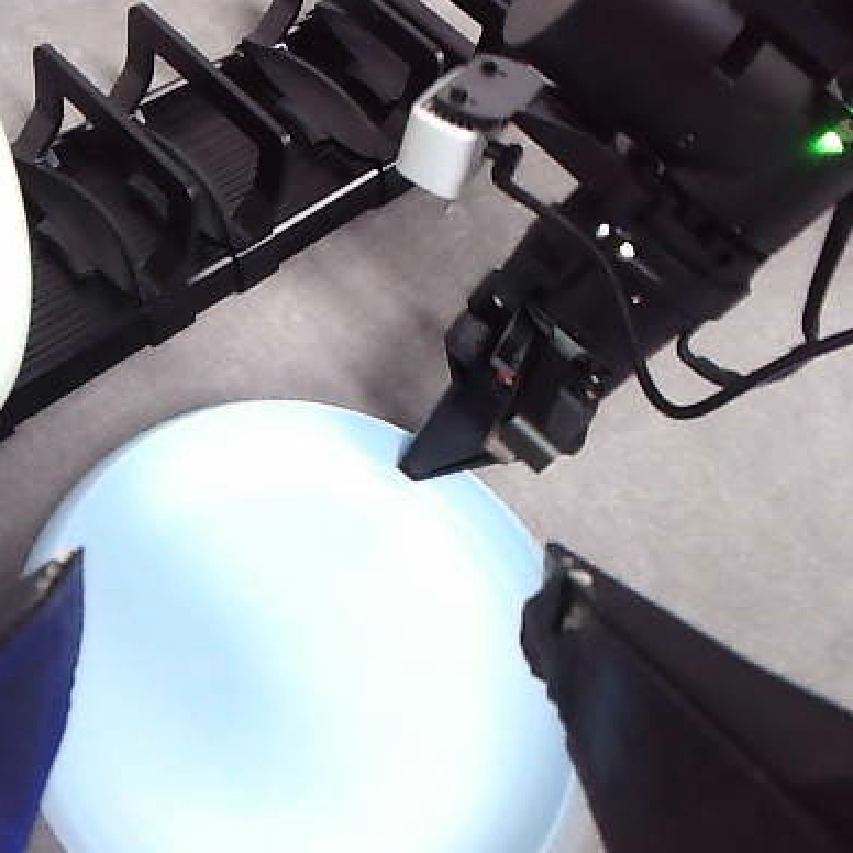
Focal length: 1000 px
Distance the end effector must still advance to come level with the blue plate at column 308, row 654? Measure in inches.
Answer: 7.6 in ahead.
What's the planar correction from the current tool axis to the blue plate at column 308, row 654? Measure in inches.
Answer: The gripper should go 0.1 in left and 6.0 in down.
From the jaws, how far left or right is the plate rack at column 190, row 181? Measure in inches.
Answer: 1.9 in left, approximately.
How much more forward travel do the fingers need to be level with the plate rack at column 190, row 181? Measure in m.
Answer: Estimated 0.281 m.
